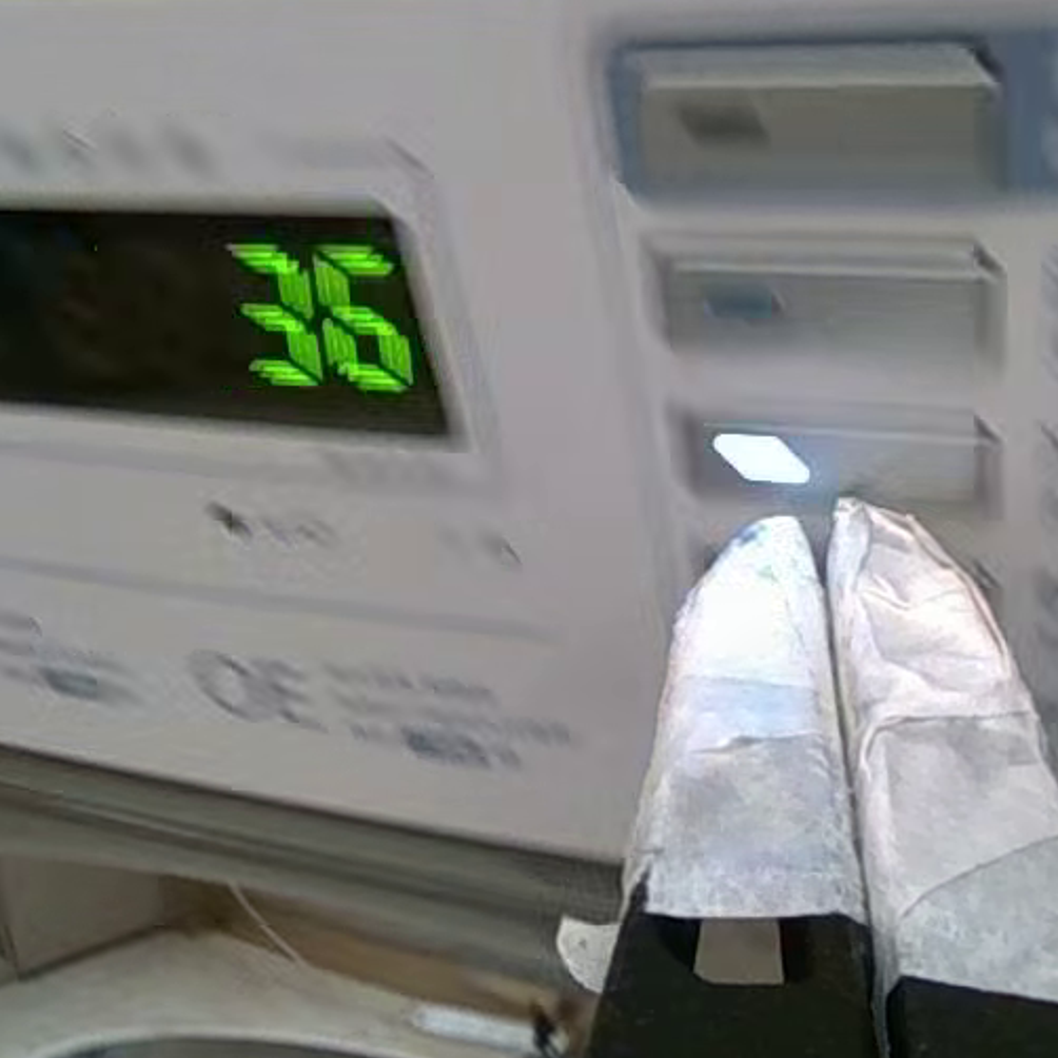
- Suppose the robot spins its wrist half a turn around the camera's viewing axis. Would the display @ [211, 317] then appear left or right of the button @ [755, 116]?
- Right.
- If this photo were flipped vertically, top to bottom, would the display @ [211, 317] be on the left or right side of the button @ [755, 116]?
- Left.
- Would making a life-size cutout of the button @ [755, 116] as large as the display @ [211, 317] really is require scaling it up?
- Yes.
